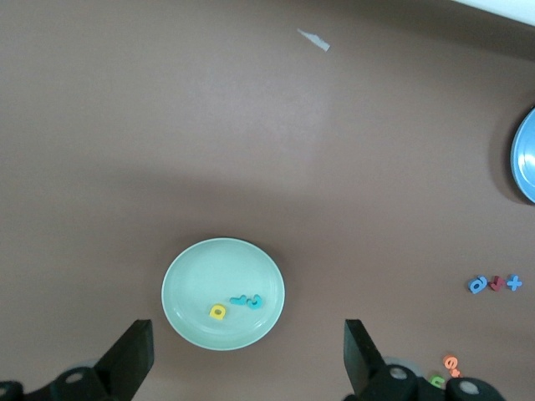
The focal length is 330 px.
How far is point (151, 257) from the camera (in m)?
0.53
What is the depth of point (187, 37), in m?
0.47
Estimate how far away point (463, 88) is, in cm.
51.9
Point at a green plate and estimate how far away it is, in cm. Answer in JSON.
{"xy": [218, 271], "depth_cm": 54.1}
